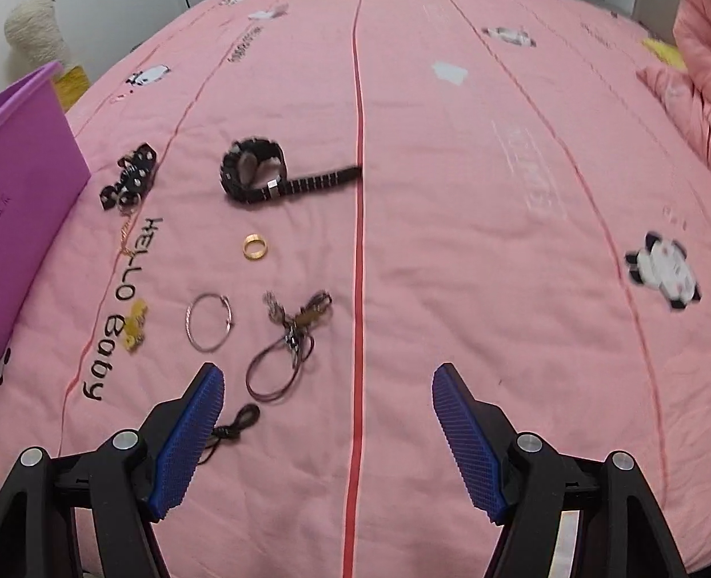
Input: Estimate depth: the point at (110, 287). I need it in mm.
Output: 276 millimeters.
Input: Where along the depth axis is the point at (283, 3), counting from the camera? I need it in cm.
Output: 71.0 centimeters.
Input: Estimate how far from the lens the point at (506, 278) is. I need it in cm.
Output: 26.2 centimeters.
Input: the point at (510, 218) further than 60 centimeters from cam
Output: No.
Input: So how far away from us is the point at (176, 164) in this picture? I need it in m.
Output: 0.360 meters.
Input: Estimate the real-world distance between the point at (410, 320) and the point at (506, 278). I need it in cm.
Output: 8.7 centimeters.
